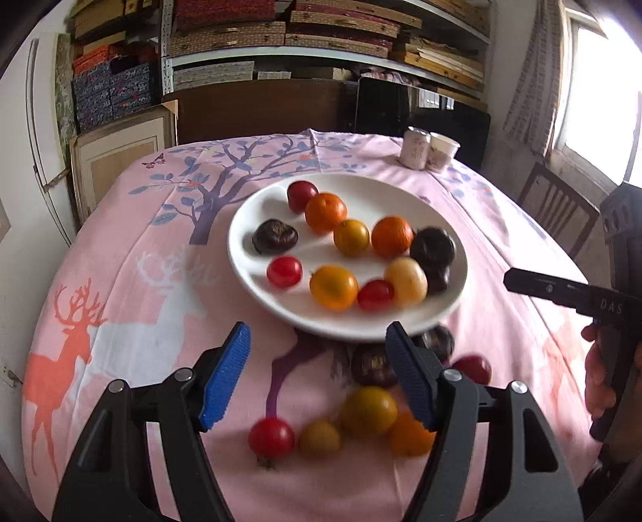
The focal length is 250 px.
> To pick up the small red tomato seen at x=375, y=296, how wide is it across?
approx. 3.0 cm
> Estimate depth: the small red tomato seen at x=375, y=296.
approx. 19.7 cm
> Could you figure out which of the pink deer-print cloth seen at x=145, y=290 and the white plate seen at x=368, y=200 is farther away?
the white plate
